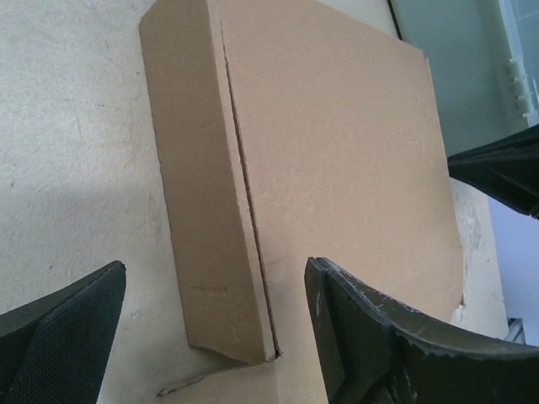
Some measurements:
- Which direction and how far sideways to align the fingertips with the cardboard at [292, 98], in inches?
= 1.4 right
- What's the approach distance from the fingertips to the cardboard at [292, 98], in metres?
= 0.084
